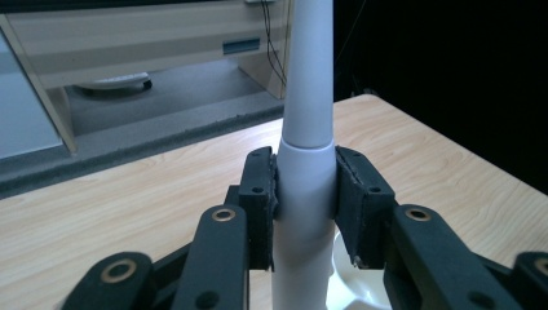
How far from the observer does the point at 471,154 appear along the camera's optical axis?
0.503 m

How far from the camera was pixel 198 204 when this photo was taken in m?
0.377

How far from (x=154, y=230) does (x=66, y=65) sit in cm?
113.7

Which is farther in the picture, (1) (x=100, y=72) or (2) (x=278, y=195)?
(1) (x=100, y=72)

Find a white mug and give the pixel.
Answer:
(352, 284)

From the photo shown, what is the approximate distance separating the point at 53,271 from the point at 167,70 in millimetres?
1943

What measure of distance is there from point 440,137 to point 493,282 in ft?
1.861

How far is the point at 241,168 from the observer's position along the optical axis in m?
0.436

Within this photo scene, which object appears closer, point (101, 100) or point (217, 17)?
point (217, 17)

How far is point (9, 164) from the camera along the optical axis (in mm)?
1200

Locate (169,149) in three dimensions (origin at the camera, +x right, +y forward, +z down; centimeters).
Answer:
(-51.1, 137.4, -3.0)

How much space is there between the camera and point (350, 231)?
8.4 cm

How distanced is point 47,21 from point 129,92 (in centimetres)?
74.9

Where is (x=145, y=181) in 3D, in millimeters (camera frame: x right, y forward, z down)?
(-186, 404, 38)

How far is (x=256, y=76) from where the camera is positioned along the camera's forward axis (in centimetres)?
197.5

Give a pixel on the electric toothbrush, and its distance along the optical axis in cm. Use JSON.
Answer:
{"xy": [304, 180], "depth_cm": 9.1}

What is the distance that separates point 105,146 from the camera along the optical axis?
1347 mm

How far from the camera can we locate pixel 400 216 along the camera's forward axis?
0.069 meters

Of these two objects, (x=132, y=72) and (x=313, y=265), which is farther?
(x=132, y=72)
